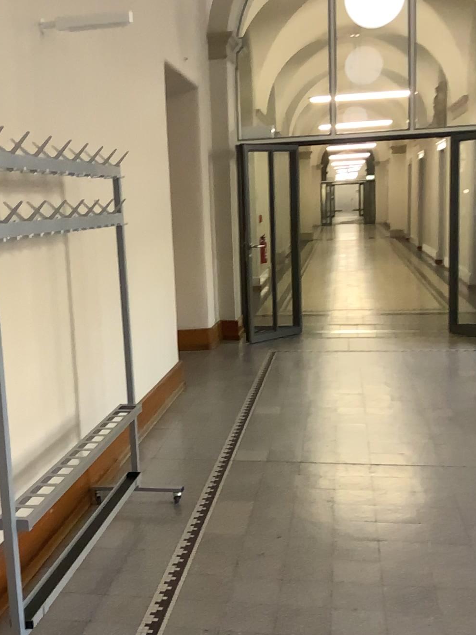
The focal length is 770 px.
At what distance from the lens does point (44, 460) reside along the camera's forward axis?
3548 millimetres

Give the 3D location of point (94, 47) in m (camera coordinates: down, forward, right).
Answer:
(-1.57, 4.40, -0.83)

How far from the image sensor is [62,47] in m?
3.92

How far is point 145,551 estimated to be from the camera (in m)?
3.46

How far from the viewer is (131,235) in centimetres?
495

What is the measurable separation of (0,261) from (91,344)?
1.04 meters

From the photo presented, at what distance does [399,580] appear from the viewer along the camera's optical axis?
124 inches

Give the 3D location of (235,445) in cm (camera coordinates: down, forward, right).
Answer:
(80, 479, -1)

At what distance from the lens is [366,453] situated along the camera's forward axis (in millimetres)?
4615

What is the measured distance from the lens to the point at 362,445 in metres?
4.74

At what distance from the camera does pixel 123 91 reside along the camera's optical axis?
480 centimetres

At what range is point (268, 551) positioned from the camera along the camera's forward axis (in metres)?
3.44

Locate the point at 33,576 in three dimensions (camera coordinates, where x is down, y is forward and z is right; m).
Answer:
(1.07, 3.16, -0.85)

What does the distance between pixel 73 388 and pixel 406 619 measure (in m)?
1.95

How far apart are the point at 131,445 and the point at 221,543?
125 cm
